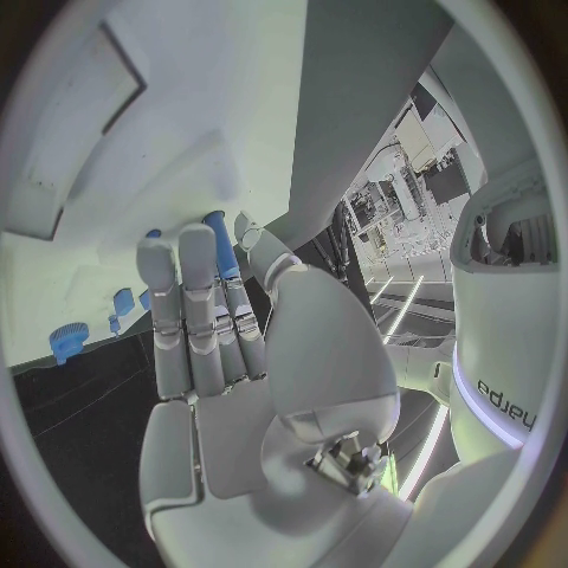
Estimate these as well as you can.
camera-to-surface at [375, 223] distance: 112.2 inches
camera-to-surface at [413, 360] distance: 11.8 inches
camera-to-surface at [326, 194] distance: 10.3 inches
camera-to-surface at [144, 185] distance: 2.4 inches
camera-to-surface at [374, 218] distance: 117.7 inches
